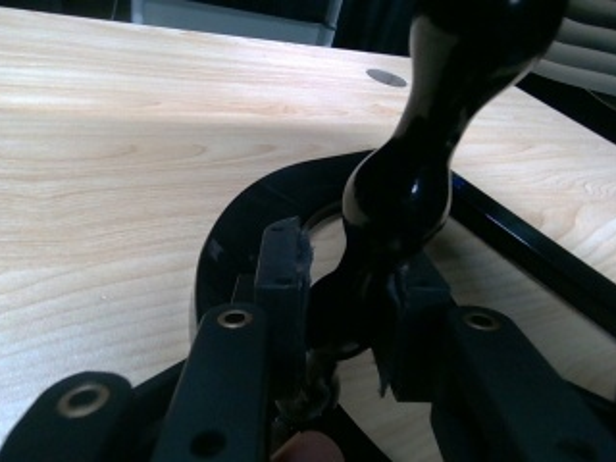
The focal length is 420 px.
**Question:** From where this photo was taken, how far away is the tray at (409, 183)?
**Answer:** The tray at (409, 183) sits about 7.5 cm away.

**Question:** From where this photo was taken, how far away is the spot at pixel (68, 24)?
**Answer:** The spot at pixel (68, 24) sits about 36.7 cm away.

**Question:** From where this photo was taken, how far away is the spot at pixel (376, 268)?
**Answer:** The spot at pixel (376, 268) sits about 8.5 cm away.

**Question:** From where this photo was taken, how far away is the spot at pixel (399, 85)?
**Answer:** The spot at pixel (399, 85) sits about 47.4 cm away.

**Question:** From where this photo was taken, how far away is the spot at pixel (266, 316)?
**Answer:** The spot at pixel (266, 316) sits about 7.3 cm away.

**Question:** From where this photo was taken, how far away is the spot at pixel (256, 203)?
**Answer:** The spot at pixel (256, 203) sits about 14.7 cm away.

